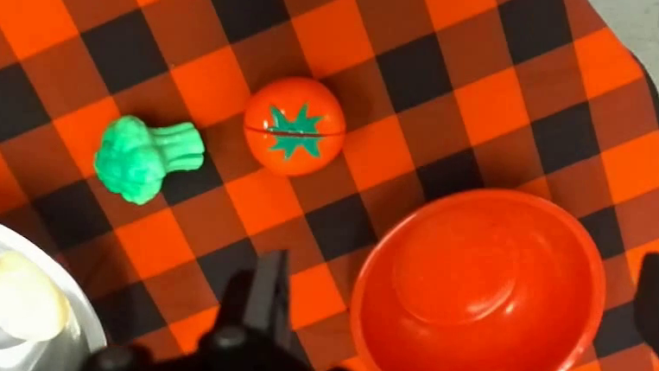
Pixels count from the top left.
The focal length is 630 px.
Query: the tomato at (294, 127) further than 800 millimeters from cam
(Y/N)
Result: N
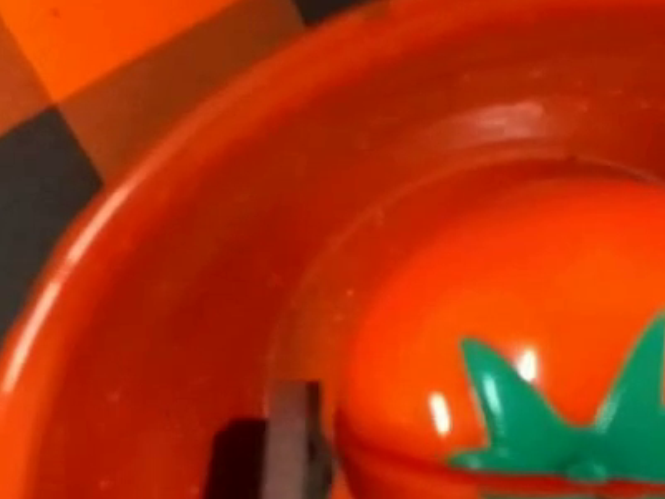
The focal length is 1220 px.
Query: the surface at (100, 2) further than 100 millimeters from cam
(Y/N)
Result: Y
